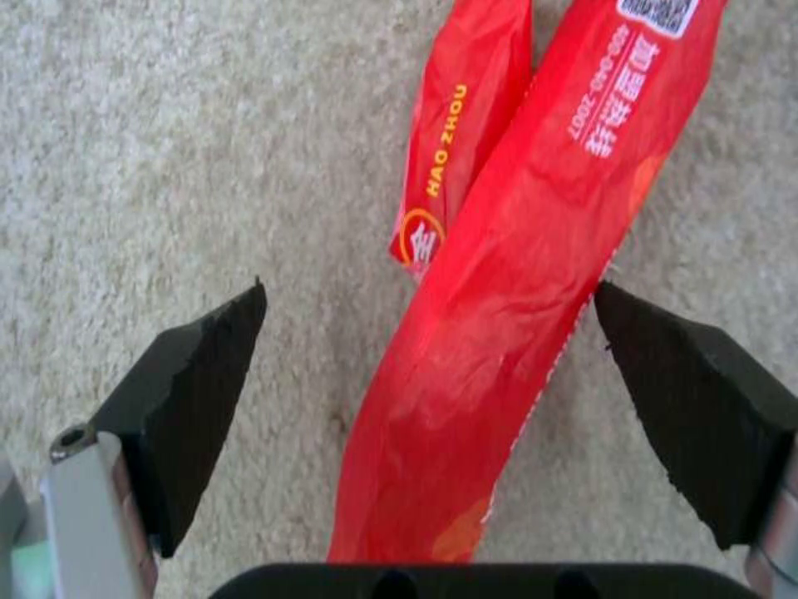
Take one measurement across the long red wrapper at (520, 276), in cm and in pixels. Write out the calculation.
Actual size ≈ 4.2 cm
Edges: (447, 240), (582, 307)
Size in the image = sqrt((582 - 447)^2 + (307 - 240)^2) = 151 px
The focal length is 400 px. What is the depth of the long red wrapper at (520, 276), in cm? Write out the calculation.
Depth = focal length * actual size / size in the image = 400 * 4.2 / 151 = 11.1 cm
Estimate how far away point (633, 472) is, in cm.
13.6
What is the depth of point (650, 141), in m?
0.117
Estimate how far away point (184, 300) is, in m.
0.176
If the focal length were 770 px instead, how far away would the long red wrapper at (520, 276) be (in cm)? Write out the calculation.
Depth = focal length * actual size / size in the image = 770 * 4.2 / 151 = 21.4 cm
